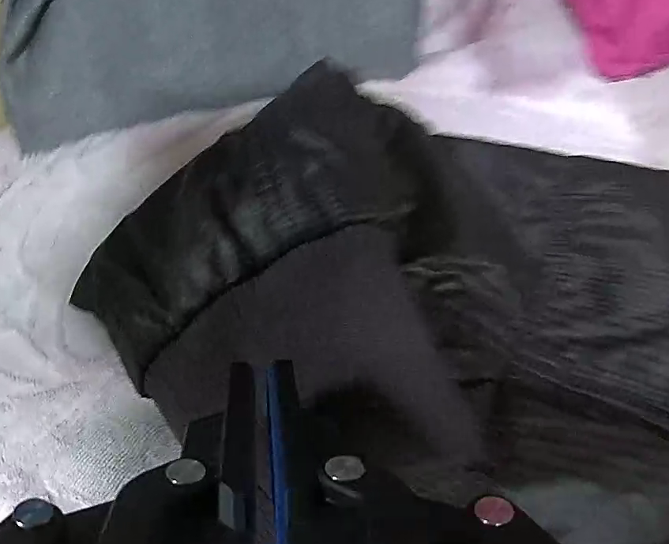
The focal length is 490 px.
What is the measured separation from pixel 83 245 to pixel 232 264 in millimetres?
101

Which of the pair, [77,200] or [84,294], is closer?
[84,294]

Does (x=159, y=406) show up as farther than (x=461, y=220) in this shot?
No

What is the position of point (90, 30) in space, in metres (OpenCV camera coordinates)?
(-0.129, -0.132, 0.215)

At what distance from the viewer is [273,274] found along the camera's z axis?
0.462 ft

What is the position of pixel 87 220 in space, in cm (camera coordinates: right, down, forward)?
(-11.7, -2.4, 20.8)

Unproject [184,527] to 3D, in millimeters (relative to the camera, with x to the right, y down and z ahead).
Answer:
(-22, 41, 67)

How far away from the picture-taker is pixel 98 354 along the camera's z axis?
17.9 centimetres

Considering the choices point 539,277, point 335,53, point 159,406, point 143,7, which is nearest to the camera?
point 159,406

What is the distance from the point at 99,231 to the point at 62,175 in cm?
4.6

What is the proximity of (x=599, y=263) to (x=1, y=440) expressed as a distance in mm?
256

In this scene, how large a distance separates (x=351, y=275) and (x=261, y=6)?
187mm

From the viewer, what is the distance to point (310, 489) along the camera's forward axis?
0.250 feet

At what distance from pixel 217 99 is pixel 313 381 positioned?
179mm

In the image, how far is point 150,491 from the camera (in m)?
0.068

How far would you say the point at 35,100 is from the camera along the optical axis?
0.715 feet

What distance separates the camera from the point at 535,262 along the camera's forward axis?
0.191 meters

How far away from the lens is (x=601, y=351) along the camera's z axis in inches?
6.43

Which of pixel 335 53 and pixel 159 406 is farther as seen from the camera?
pixel 335 53

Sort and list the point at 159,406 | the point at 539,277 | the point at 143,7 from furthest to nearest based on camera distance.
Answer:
the point at 143,7
the point at 539,277
the point at 159,406

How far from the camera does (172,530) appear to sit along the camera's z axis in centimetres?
6.3

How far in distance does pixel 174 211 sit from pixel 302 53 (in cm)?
14.1

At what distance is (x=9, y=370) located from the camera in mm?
171
